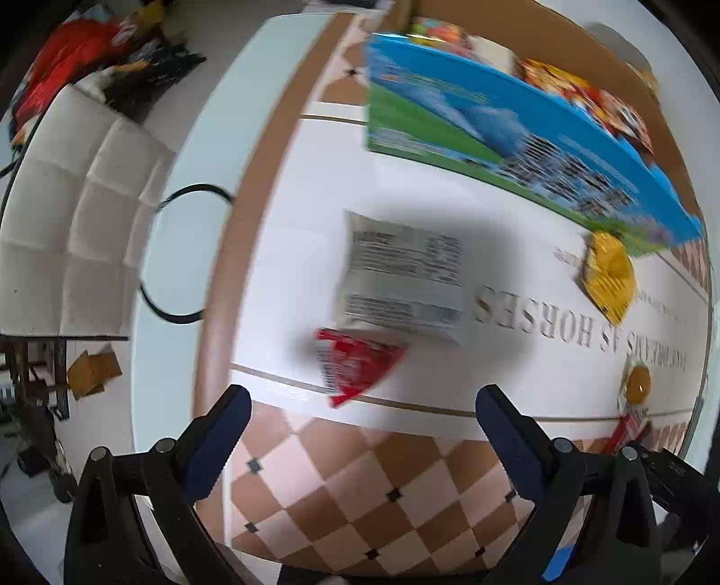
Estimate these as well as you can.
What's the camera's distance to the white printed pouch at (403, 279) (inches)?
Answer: Estimated at 8.0 in.
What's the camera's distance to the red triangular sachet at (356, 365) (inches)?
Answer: Estimated at 7.5 in.
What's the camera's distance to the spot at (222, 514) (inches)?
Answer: Estimated at 7.7 in.
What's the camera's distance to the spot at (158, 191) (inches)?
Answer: Estimated at 15.6 in.
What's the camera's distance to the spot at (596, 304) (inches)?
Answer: Estimated at 7.9 in.
